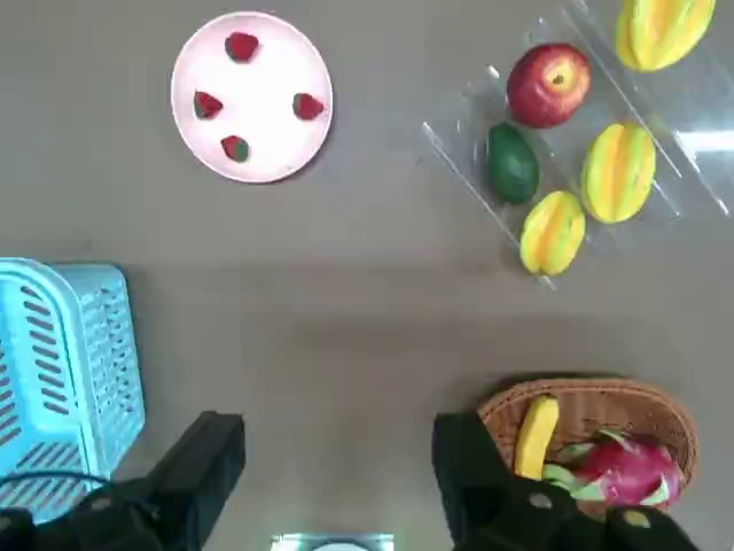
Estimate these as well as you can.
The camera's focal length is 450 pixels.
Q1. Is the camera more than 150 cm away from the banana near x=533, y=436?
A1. No.

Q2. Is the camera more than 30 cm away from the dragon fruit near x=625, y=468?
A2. Yes.

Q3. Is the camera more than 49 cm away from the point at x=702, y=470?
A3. Yes.

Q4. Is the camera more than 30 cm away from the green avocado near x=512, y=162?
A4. Yes.

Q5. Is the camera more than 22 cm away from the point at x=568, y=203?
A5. Yes.

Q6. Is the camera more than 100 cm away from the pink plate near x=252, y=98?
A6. No.

